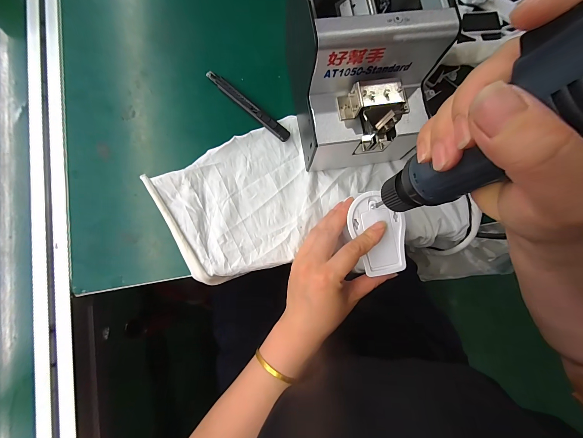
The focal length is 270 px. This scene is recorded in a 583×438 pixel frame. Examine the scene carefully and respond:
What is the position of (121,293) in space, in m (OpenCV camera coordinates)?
(-0.521, 0.227, 0.820)

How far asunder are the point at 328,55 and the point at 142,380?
3.471 ft

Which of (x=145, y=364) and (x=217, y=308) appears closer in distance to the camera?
(x=217, y=308)

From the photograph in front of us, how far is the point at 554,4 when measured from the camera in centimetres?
9.0

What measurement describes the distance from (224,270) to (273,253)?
61mm

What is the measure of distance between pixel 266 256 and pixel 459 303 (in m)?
0.973

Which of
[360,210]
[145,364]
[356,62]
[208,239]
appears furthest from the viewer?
[145,364]

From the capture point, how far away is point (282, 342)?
293 mm

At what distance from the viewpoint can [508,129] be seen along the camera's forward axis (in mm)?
99

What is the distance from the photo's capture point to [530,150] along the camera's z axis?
0.096 metres

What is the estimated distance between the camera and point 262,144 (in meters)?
0.350

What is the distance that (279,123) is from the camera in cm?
34.8

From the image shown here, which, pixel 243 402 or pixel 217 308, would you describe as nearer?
pixel 243 402

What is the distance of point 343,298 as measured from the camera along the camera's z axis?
273mm

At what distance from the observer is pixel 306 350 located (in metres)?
0.279

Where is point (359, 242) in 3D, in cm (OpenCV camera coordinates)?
(6.8, 2.4, 26.9)

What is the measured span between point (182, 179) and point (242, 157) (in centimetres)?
7.7

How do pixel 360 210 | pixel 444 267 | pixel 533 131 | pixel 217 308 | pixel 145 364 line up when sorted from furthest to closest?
pixel 145 364, pixel 444 267, pixel 217 308, pixel 360 210, pixel 533 131

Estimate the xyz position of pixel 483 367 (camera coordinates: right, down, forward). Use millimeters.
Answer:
(649, 500, 907)

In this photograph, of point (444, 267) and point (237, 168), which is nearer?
point (237, 168)

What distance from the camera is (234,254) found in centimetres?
32.3

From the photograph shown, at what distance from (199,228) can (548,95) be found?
0.309m

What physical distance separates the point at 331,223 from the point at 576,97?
0.213 metres
